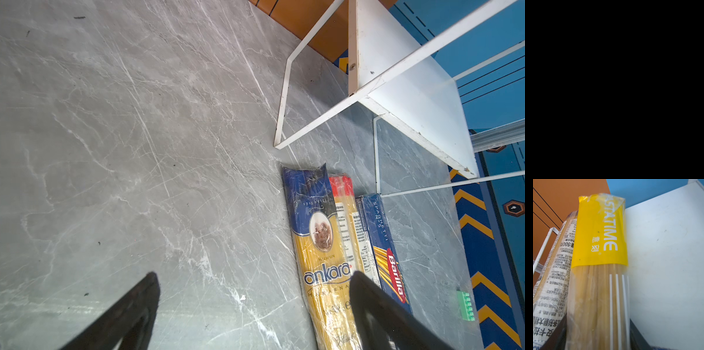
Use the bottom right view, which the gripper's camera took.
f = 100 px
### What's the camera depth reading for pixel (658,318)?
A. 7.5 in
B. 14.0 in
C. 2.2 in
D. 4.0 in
D

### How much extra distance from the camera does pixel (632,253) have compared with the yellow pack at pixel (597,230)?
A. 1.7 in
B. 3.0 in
A

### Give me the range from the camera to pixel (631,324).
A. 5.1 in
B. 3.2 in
B

